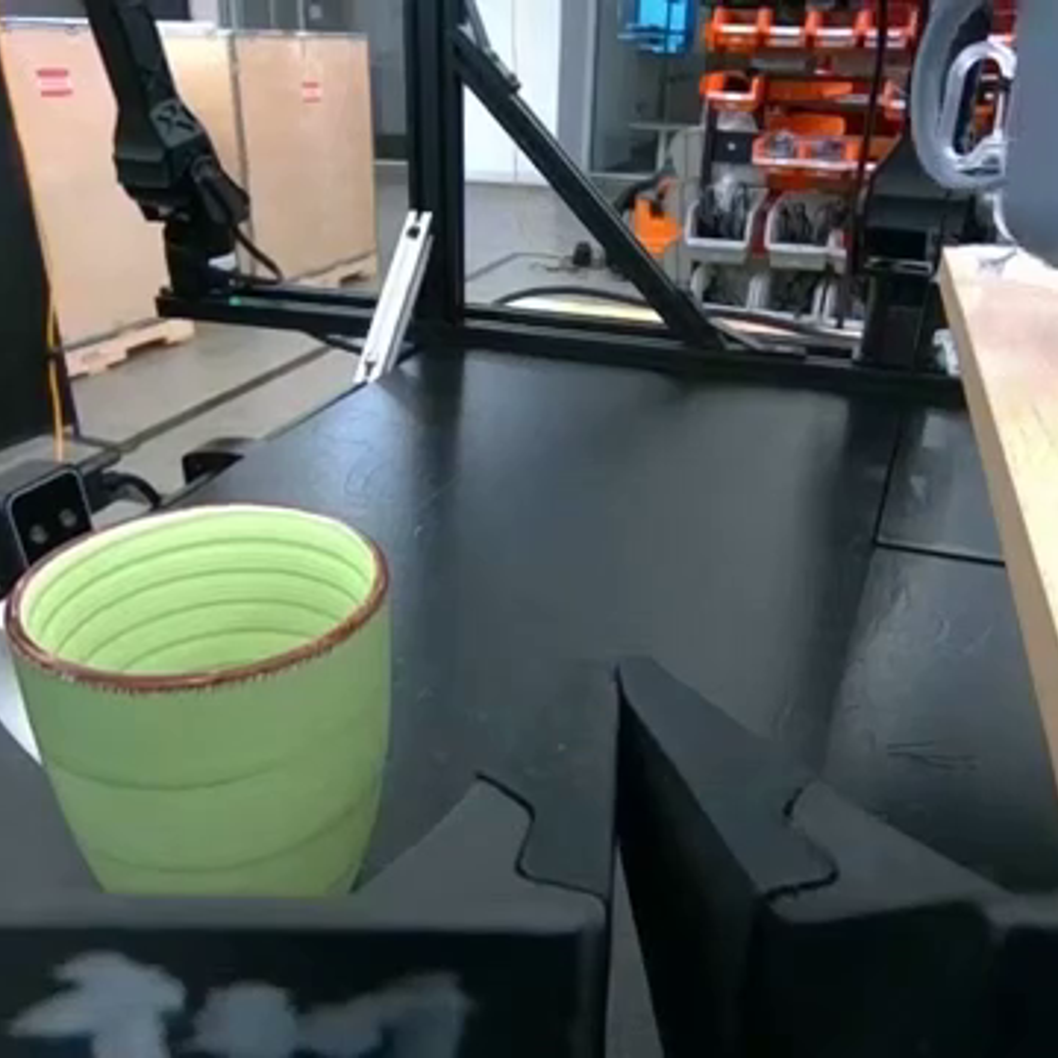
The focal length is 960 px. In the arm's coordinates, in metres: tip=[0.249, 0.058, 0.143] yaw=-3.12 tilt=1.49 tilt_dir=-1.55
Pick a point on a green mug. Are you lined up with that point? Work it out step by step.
Green mug: at (201, 700)
Where the gripper would land if it went straight down: below the image
Gap right in the image ~ -0.079 m
Gap up in the image ~ 0.084 m
Image right, in the arm's axes = (cos(yaw), sin(yaw)) = (cos(-3.12), sin(-3.12)) = (-1.000, -0.022)
Image up, in the arm's axes = (-sin(yaw), cos(yaw)) = (0.022, -1.000)
Move = gap right * image right + gap up * image up = -0.079 * (-1.000, -0.022) + 0.084 * (0.022, -1.000) = (0.081, -0.082) m
Goal = tip + move = (0.249, 0.058) + (0.081, -0.082) = (0.330, -0.024) m
Distance to move = sqrt(0.081**2 + (-0.082)**2) = 0.115 m
Lined up (within 0.02 m)? 0.115 >= 0.02, so no
